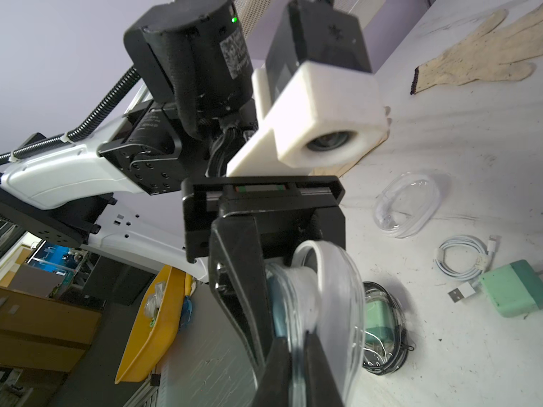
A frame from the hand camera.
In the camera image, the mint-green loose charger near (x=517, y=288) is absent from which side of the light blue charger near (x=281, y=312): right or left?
left
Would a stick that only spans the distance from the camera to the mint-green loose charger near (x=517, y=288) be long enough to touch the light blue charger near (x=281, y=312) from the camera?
yes
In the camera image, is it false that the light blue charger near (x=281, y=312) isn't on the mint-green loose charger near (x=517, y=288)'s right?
no
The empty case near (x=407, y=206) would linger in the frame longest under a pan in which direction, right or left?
right
